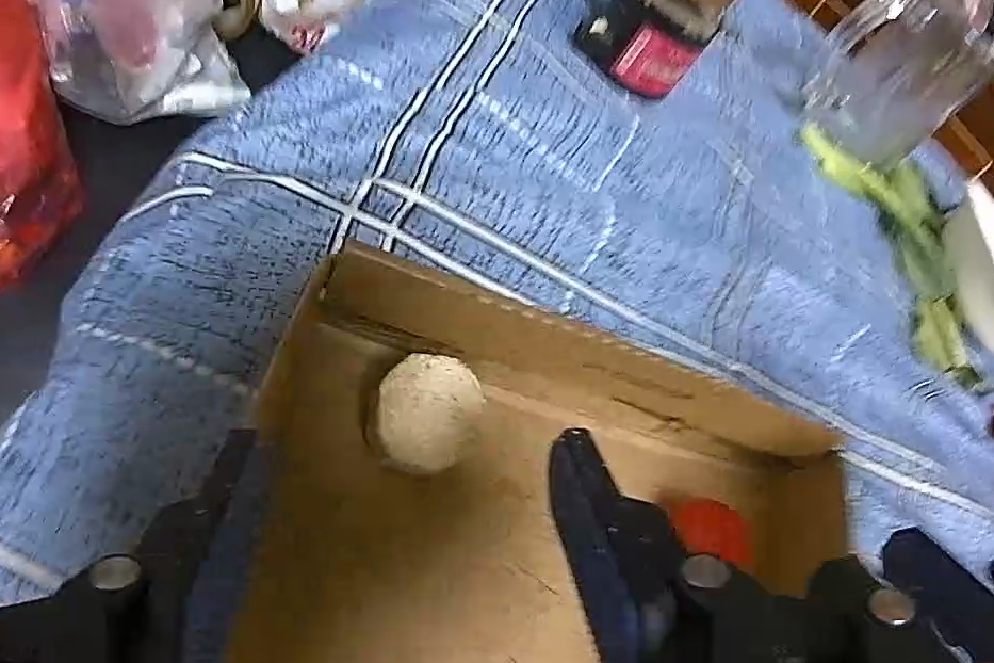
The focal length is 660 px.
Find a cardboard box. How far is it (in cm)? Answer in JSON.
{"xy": [628, 366], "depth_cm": 18.7}
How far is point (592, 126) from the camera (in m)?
0.281
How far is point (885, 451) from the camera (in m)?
0.261
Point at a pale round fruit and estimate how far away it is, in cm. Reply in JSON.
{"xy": [427, 414], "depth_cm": 16.3}
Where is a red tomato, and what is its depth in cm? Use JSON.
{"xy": [710, 522], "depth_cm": 18.4}
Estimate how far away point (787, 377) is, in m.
0.261
